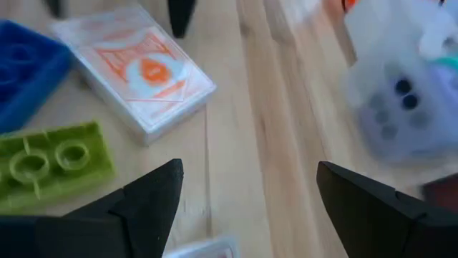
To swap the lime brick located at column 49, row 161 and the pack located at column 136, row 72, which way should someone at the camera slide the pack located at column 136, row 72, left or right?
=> left
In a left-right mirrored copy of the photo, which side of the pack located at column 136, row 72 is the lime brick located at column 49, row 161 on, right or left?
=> right
